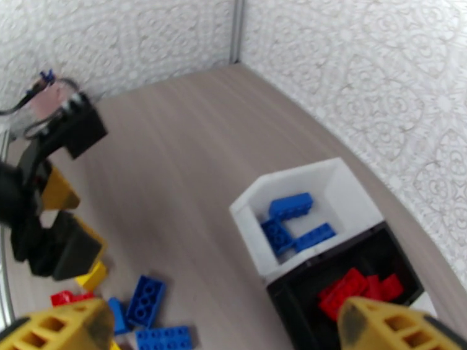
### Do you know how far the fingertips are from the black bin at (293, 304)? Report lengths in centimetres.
20.5 centimeters

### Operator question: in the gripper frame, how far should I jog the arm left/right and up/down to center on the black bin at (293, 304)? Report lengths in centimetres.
right 7.2 centimeters, down 15.0 centimeters

